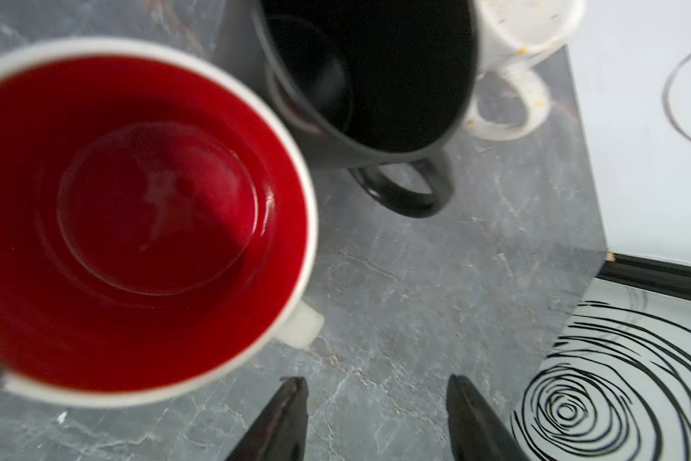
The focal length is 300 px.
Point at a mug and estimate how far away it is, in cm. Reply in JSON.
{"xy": [134, 218], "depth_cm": 13.5}
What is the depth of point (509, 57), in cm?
13.1
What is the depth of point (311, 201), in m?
0.10
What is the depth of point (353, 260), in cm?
20.1
